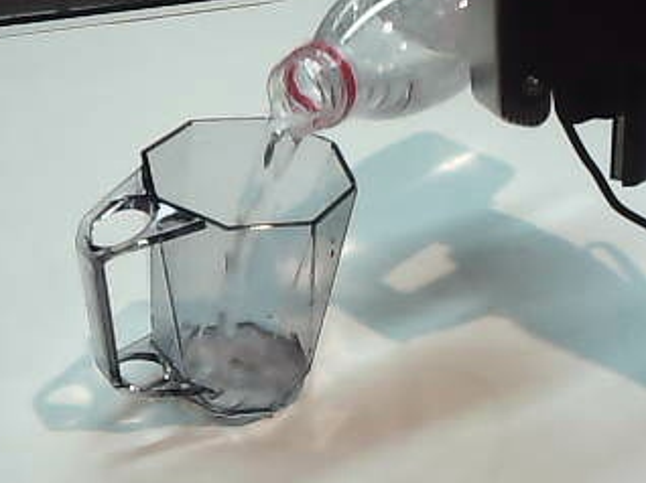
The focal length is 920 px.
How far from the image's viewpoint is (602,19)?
14.30 inches

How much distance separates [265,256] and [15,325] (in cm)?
15.3

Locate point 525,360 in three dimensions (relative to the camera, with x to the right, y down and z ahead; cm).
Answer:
(9.5, 5.6, 43.5)

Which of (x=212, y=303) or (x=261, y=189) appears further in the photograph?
(x=261, y=189)

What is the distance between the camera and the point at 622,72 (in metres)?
0.38

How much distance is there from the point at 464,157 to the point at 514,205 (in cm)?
5.7

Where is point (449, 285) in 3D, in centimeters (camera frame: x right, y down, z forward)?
(6.5, 2.3, 47.6)

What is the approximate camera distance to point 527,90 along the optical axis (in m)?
0.37

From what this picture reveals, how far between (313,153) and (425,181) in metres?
0.21

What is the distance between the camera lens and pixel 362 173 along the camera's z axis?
557mm

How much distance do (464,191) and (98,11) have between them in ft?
1.10

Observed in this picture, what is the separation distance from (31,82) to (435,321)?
1.069ft

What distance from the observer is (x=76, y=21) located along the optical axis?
69.3cm

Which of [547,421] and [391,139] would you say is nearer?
[547,421]

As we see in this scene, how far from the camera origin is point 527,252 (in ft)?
1.66

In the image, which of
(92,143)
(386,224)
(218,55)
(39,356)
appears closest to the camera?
(39,356)

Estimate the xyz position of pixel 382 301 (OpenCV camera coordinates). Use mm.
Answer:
(30, 30, 459)

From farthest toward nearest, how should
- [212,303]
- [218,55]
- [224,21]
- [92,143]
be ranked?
[224,21]
[218,55]
[92,143]
[212,303]

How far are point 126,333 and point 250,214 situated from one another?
9.2 centimetres

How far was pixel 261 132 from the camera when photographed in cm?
36.2

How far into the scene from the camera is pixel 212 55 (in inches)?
26.24

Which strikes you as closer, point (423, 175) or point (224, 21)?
point (423, 175)

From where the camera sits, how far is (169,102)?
1.986 feet
